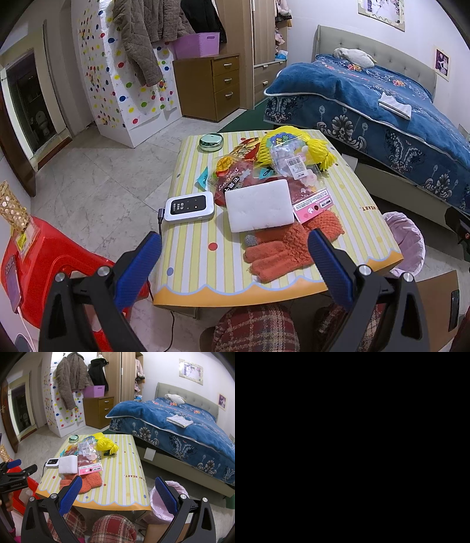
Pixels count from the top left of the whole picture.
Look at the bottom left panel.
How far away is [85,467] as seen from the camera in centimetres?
32.6

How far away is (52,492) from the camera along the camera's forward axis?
0.259 m

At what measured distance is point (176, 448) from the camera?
54.3 centimetres

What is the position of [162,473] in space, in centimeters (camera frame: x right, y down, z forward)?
(46.7, 22.6, 86.6)

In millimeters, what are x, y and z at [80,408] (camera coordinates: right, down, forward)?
(-742, -839, 1499)

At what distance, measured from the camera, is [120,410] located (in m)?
0.613

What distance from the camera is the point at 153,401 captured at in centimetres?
113.9

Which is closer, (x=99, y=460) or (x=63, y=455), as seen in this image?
(x=99, y=460)

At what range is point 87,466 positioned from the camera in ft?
1.081

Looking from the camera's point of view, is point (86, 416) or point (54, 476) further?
point (86, 416)

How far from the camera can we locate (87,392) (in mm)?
1316

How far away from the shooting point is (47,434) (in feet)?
5.195

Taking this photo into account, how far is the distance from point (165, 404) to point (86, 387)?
1.435m

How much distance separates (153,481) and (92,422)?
146.8 cm

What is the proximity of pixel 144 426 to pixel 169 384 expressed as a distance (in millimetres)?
2241

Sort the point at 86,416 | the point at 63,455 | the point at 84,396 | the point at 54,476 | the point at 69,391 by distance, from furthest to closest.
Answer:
the point at 86,416 → the point at 84,396 → the point at 69,391 → the point at 63,455 → the point at 54,476

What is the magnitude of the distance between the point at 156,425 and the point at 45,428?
2.782 metres
